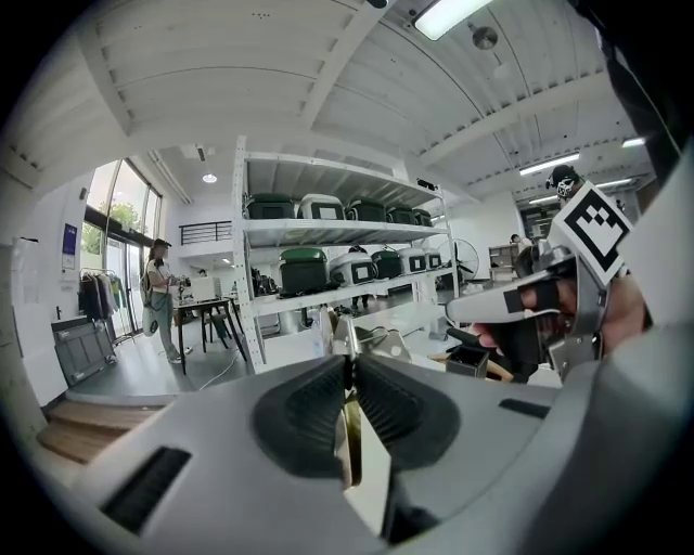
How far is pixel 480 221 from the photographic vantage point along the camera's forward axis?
13.906 ft

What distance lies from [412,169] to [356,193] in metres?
1.426

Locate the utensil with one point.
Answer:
[349, 435]

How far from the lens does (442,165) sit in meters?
2.560

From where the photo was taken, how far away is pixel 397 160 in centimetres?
203.8

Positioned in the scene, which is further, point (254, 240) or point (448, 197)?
point (448, 197)

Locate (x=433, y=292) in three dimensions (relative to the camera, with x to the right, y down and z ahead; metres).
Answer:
(1.142, 0.202, 2.049)

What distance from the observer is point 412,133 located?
1.743 meters

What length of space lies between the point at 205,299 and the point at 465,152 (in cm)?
439.9

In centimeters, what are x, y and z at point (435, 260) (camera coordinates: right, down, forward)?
(96.5, -18.2, 168.2)

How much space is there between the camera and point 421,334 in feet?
6.393

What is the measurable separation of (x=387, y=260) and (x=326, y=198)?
0.675 m

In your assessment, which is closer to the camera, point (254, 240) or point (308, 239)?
point (254, 240)

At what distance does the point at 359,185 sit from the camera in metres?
1.278

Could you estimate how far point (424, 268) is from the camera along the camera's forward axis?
5.133ft

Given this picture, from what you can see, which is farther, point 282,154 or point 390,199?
point 390,199

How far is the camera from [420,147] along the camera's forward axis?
6.713ft

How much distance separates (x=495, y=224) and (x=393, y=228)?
5.131 m
